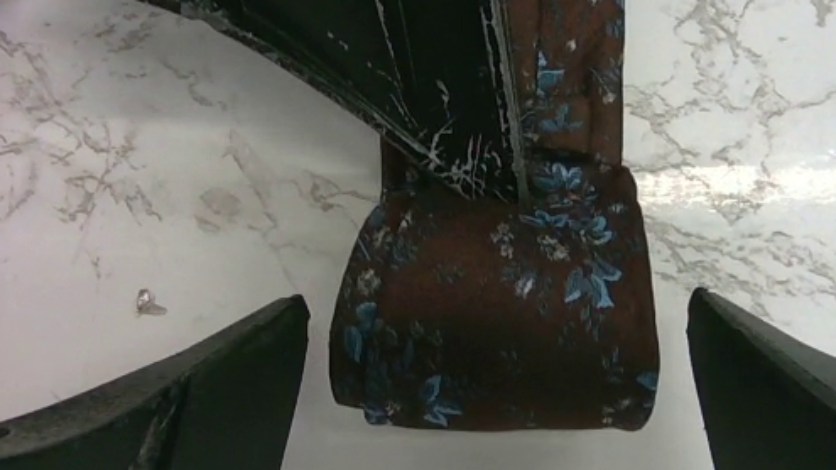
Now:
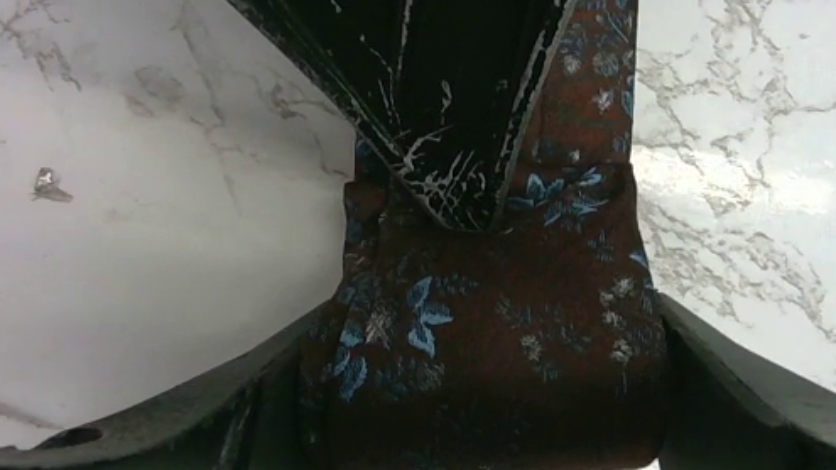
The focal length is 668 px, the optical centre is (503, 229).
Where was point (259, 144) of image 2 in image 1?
[307, 237]
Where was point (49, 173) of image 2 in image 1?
[146, 293]
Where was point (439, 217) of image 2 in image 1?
moved
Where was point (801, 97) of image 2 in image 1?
[792, 95]
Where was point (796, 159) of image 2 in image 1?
[799, 155]
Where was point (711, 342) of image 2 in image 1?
on the gripper
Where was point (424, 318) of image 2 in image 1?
moved
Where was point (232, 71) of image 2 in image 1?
[276, 180]
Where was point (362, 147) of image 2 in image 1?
moved
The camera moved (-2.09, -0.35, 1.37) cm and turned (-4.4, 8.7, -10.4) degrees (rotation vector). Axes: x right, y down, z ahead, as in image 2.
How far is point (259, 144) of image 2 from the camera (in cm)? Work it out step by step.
Match in image 1: (307, 237)
Lens distortion: small
Without the rotation = (307, 237) rotated by (4.4, -8.7, 10.4) degrees = (197, 137)
Shift in x = 197 − 259 = -62 px
Pixels from centre = 197 − 503 = -306 px
Depth = (focal length × move right − pixels from centre × move ahead) / shift = (668 × (-2.09) − (-306) × 1.37) / (-62) = (-1396.12 − (-419.22)) / (-62) = -976.9 / (-62) = 15.8 cm
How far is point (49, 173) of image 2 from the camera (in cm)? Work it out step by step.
Match in image 1: (146, 293)
Lens distortion: small
Without the rotation = (146, 293) rotated by (4.4, -8.7, 10.4) degrees = (2, 164)
Shift in x = 2 − 49 = -47 px
Pixels from centre = 2 − 503 = -501 px
Depth = (focal length × move right − pixels from centre × move ahead) / shift = (668 × (-2.09) − (-501) × 1.37) / (-47) = (-1396.12 − (-686.37)) / (-47) = -709.75 / (-47) = 15.1 cm
